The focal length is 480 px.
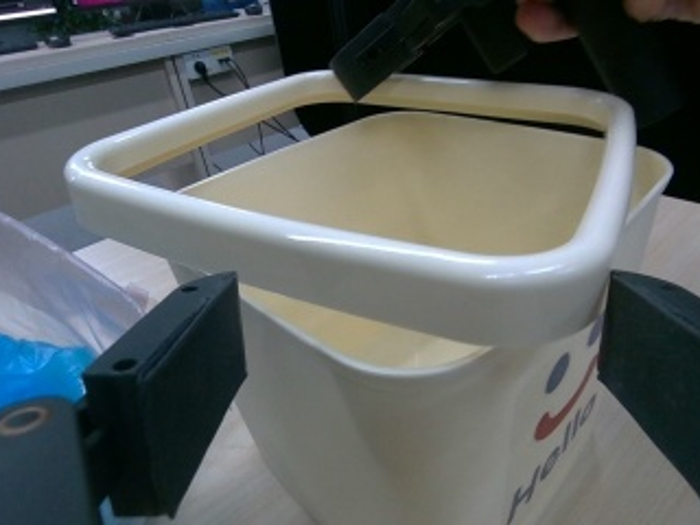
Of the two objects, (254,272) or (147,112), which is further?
(147,112)

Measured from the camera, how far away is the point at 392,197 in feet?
0.887

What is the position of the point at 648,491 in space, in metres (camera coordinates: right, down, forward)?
(0.138, 0.106, 0.208)

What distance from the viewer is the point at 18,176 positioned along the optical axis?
4.667 ft

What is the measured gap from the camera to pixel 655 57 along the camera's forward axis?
0.636 ft

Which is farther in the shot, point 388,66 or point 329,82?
point 329,82

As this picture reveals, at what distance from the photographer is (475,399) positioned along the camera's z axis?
0.101 meters

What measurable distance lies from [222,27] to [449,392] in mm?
1675

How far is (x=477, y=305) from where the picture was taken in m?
0.093

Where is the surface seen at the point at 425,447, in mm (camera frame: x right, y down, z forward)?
(17, 42, 107)

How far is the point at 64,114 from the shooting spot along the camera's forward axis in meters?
1.415

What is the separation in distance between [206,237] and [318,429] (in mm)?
65

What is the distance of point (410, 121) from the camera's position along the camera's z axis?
0.254 m

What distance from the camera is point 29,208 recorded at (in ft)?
4.840

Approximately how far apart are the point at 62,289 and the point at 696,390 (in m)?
0.236

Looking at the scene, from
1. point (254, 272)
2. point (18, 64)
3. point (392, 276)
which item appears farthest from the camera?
point (18, 64)

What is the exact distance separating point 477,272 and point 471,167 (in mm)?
167
